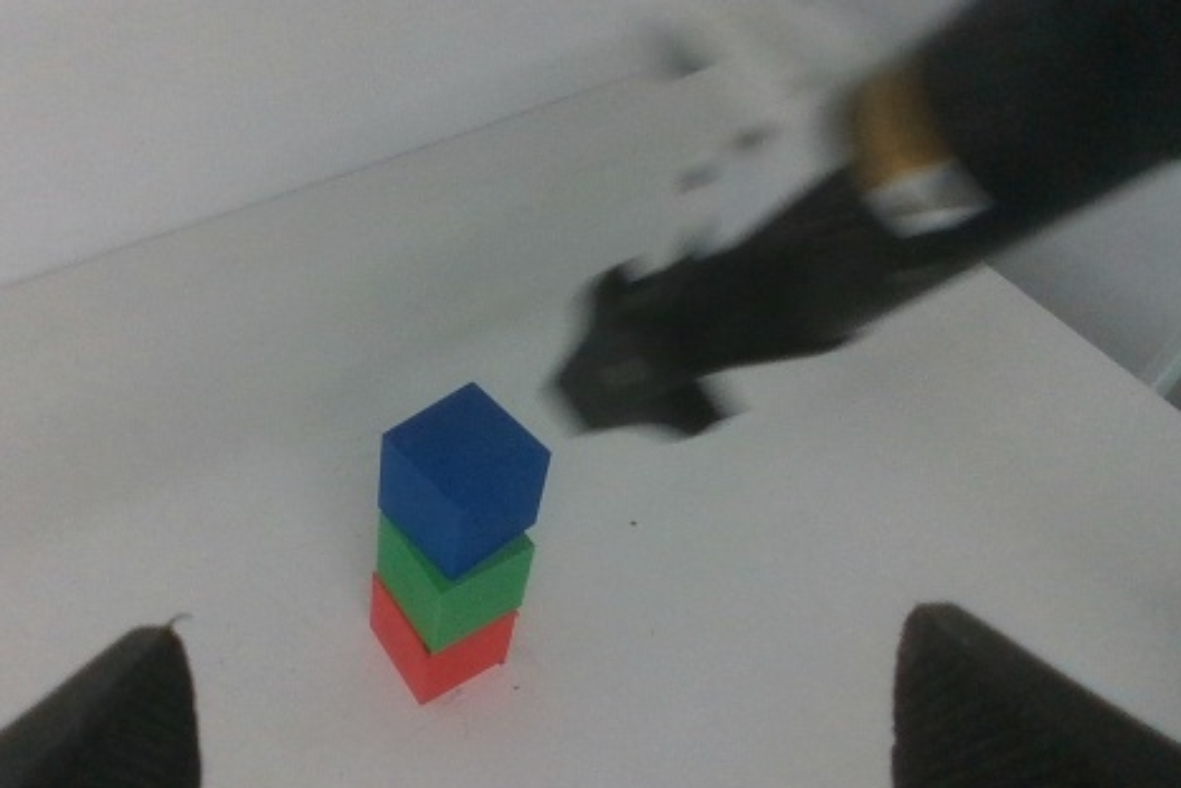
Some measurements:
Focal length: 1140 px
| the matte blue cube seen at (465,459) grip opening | 65 millimeters. |
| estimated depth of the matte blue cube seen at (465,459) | 461 millimeters. |
